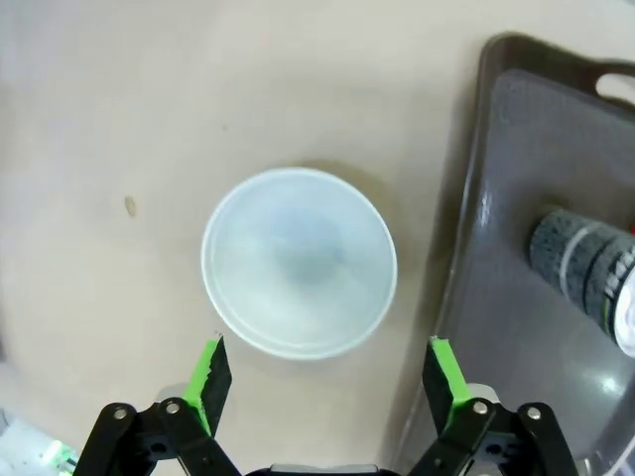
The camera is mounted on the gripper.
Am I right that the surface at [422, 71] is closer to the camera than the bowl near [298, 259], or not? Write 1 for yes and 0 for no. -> 1
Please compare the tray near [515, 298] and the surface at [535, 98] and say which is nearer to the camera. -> The surface at [535, 98].
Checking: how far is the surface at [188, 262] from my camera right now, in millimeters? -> 259 millimeters.
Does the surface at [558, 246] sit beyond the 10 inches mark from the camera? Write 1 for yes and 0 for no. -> 0
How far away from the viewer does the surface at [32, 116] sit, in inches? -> 9.4 inches.
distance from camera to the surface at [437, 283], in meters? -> 0.246 meters.
